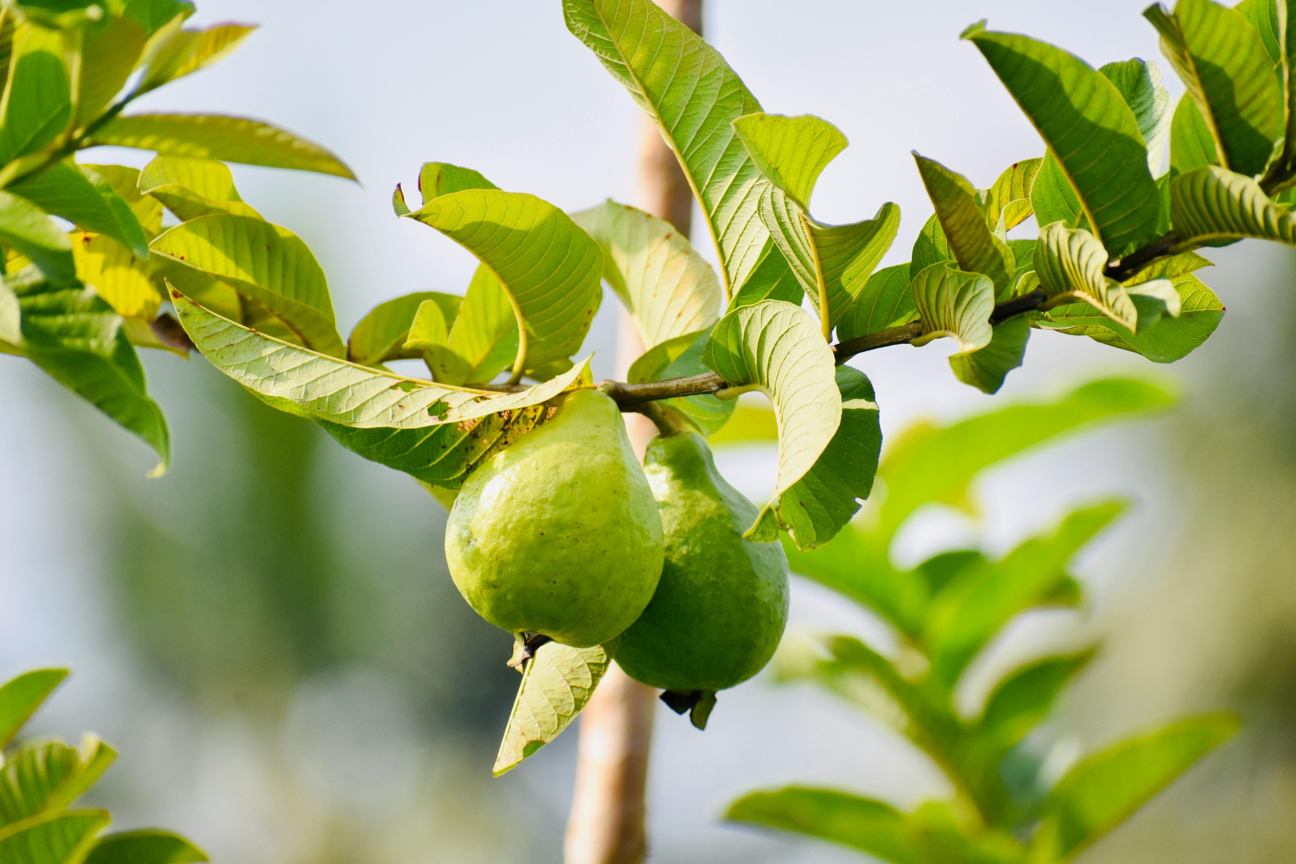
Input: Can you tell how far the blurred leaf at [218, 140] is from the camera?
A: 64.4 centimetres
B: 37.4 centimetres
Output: B
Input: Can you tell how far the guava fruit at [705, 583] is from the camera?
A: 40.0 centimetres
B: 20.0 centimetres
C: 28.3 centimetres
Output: A
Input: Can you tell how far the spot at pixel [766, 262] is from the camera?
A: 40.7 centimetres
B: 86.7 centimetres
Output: A
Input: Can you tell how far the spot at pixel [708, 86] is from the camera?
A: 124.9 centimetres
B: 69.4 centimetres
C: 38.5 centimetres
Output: C
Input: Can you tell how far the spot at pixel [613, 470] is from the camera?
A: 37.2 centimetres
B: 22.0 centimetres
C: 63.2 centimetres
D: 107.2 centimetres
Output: A
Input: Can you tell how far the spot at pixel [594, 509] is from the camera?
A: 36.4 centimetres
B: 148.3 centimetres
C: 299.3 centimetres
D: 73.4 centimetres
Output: A
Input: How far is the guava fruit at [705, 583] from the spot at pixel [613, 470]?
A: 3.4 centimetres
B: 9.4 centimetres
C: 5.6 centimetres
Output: C
